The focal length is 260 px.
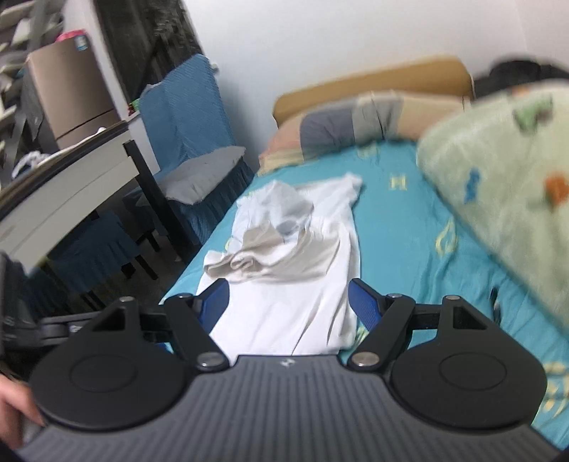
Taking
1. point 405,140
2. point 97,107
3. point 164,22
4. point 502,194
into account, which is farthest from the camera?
point 97,107

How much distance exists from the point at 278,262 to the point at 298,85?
1.008 meters

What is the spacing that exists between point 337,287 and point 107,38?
2315 mm

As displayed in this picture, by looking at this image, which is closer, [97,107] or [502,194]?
[502,194]

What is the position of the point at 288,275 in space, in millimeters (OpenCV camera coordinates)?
(1, 71, 333)

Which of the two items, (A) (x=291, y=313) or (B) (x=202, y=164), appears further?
(B) (x=202, y=164)

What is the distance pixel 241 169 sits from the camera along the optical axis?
1180 mm

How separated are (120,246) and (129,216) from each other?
1.350ft

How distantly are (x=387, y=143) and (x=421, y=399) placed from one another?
2.431 feet

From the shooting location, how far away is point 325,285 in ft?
1.045

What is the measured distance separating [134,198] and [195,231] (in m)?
0.509

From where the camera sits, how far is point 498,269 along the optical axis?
0.899ft

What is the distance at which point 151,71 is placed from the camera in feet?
4.532

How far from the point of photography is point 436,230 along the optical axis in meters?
0.370

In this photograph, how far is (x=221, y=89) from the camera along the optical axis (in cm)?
123.8

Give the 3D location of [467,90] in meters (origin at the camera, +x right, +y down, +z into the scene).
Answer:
(0.683, -0.497, 0.747)

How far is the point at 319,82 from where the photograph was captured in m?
1.050

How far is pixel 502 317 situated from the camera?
0.222 metres

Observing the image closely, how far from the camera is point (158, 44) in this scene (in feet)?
4.116

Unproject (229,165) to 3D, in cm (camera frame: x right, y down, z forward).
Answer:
(-24.2, -22.3, 104.5)

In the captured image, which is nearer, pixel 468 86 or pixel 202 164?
pixel 468 86

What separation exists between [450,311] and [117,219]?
1.320 metres

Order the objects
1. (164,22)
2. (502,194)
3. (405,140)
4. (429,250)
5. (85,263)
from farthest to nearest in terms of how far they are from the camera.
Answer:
(164,22), (85,263), (405,140), (429,250), (502,194)
